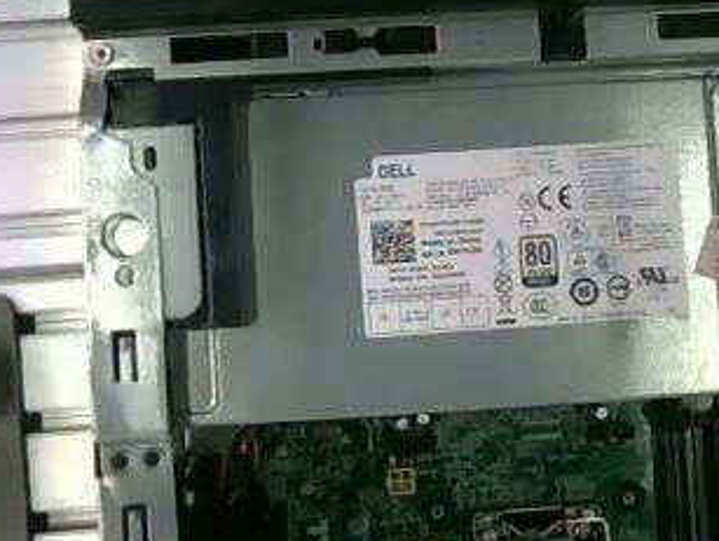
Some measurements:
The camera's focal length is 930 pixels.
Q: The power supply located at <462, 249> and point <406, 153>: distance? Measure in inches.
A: That's roughly 1.0 in.
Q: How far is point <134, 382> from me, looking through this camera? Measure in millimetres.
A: About 204 mm from the camera.
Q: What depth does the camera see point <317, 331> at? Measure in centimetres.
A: About 21.8 cm.
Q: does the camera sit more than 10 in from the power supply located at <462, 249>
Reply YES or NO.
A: NO
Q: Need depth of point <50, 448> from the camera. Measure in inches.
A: It's roughly 14.5 in from the lens.
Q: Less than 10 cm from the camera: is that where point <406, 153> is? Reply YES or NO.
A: NO
